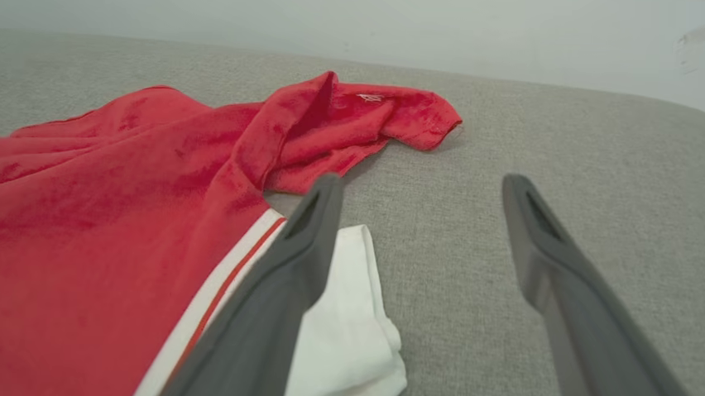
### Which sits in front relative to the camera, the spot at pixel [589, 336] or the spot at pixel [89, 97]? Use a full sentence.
Between the spot at pixel [589, 336] and the spot at pixel [89, 97], the one closer to the camera is the spot at pixel [589, 336].

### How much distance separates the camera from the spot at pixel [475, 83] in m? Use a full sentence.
The spot at pixel [475, 83] appears at a camera distance of 0.401 m.

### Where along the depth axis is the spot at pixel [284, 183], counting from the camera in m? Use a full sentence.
Along the camera's viewing axis, the spot at pixel [284, 183] is 0.269 m out.

